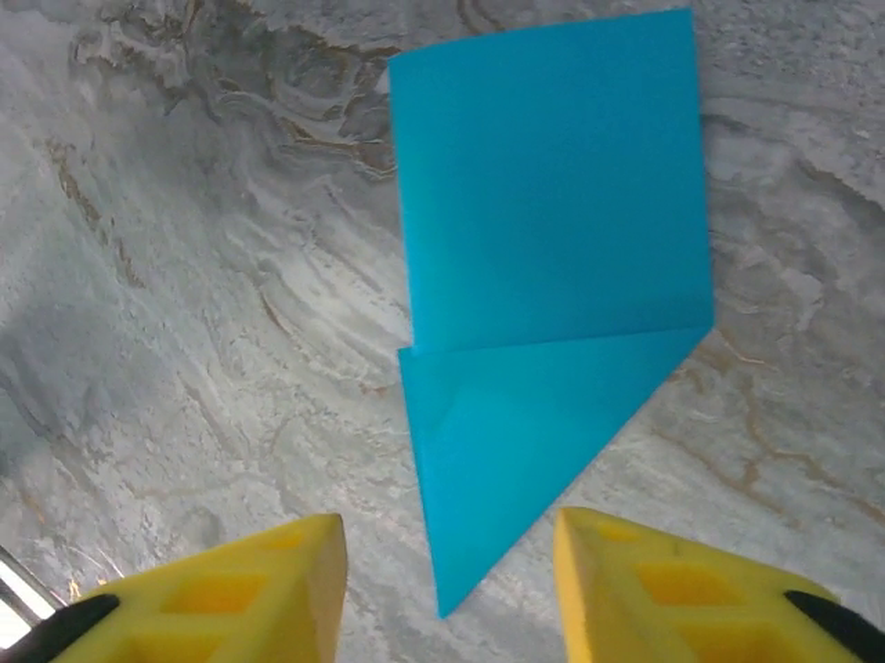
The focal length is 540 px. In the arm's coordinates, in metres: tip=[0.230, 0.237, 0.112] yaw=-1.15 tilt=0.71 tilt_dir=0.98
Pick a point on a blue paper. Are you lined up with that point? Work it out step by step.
Blue paper: at (548, 141)
Where the gripper would land if lowered vertically: (569, 473)
Error right in the picture ≈ 0.003 m
Error up in the picture ≈ 0.107 m
Picture right, in the arm's axes = (cos(yaw), sin(yaw)) = (cos(-1.15), sin(-1.15)) = (0.408, -0.913)
Picture up, in the arm's axes = (-sin(yaw), cos(yaw)) = (0.913, 0.408)
Move = error right × picture right + error up × picture up = 0.003 × (0.408, -0.913) + 0.107 × (0.913, 0.408) = (0.099, 0.041) m
Target = tip + move = (0.230, 0.237) + (0.099, 0.041) = (0.329, 0.278) m
Distance to move = √(0.099² + 0.041²) = 0.107 m
Lined up (within 0.02 m)? 0.107 ≥ 0.02, so no
